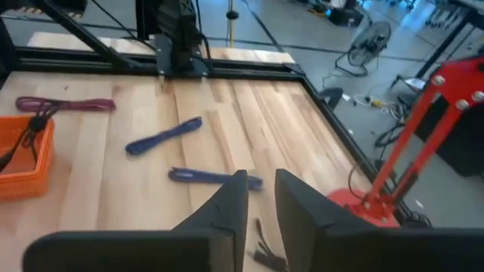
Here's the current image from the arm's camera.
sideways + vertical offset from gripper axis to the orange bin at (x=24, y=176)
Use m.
Move the gripper 0.281 m to the left and 0.097 m down.
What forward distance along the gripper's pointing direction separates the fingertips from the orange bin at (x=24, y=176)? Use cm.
17.2 cm more.
